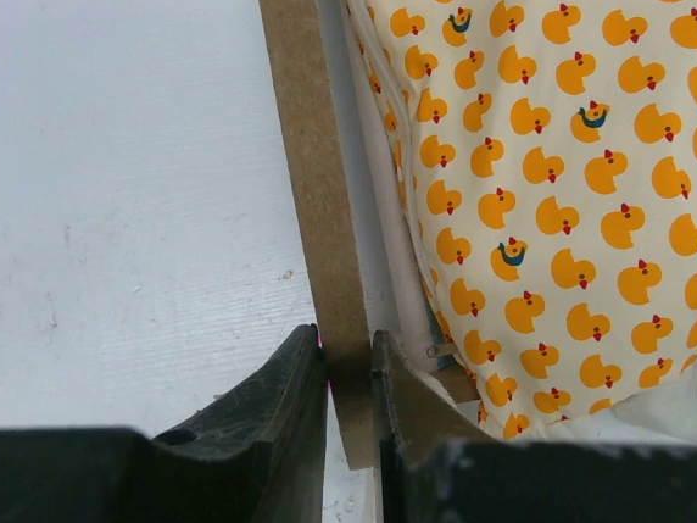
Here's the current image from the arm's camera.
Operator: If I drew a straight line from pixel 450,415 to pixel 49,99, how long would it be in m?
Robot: 0.402
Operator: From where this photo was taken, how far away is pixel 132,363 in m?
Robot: 0.359
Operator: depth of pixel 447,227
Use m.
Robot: 0.235
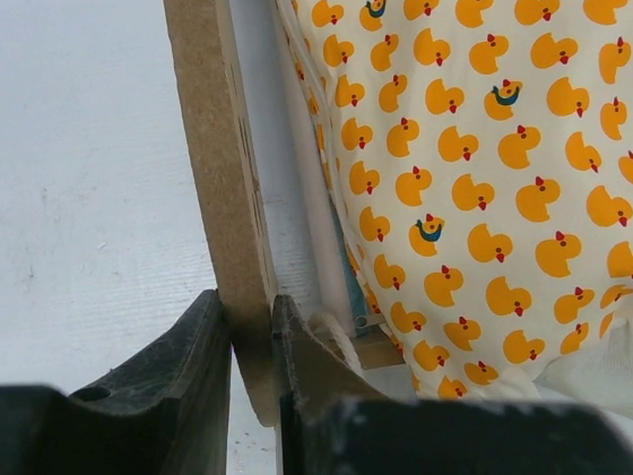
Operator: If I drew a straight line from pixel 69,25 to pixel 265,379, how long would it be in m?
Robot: 0.383
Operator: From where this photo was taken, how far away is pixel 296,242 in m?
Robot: 0.343
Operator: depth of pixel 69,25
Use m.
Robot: 0.385
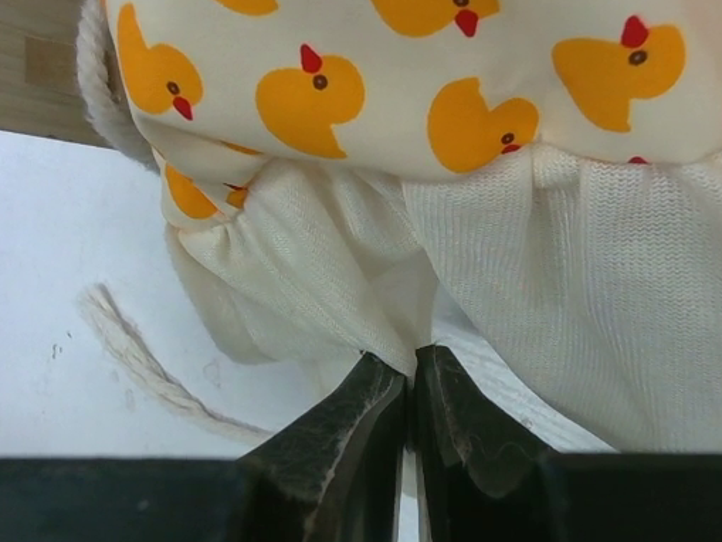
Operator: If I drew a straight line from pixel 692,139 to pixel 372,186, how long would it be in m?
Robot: 0.059
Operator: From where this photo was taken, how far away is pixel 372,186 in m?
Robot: 0.118
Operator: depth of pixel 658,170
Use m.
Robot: 0.080
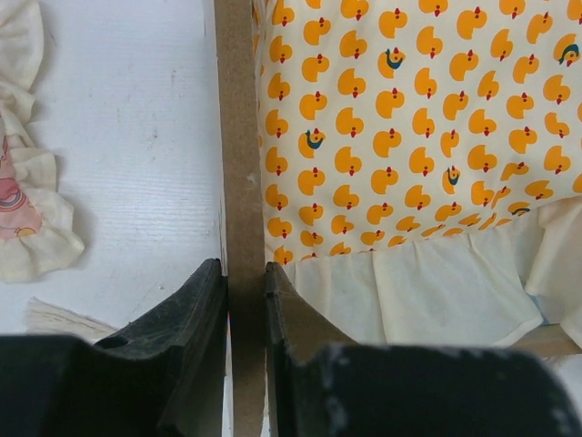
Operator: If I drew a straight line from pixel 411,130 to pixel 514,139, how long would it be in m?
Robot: 0.064
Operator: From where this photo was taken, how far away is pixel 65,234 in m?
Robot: 0.323
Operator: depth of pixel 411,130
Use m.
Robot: 0.234
